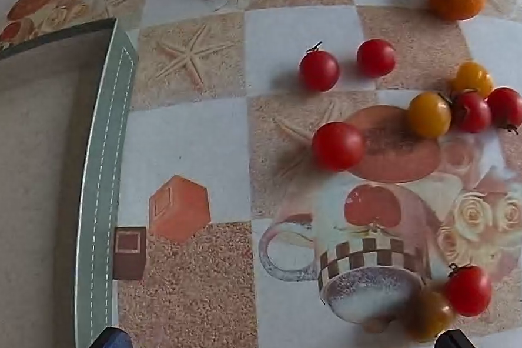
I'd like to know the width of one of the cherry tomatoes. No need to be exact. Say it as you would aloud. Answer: Twenty-four millimetres
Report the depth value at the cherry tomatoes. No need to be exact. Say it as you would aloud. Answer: One hundred forty-six millimetres
